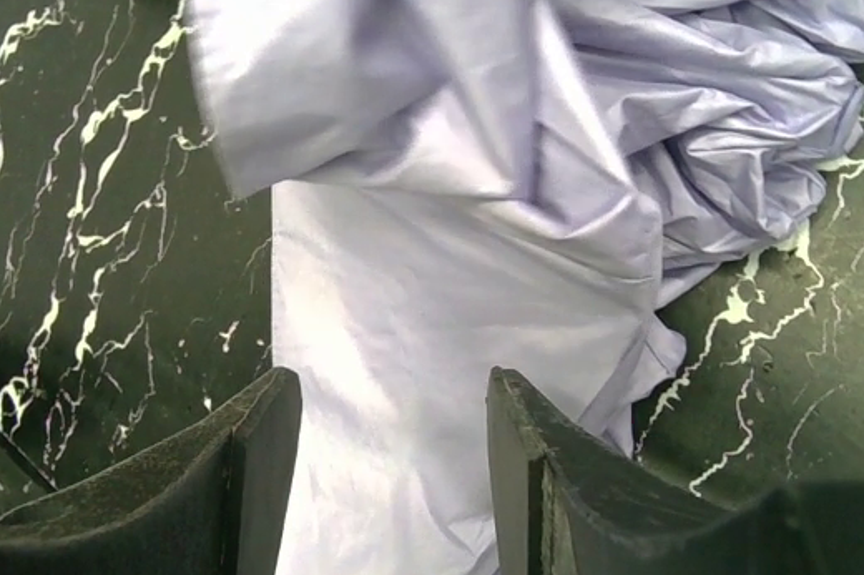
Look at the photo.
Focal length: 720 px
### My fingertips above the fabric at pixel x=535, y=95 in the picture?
No.

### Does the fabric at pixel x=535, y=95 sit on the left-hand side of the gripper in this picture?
No.

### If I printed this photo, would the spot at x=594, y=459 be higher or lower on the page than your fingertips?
The spot at x=594, y=459 is lower in the photo.

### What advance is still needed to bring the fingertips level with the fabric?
3.7 centimetres along the approach axis.

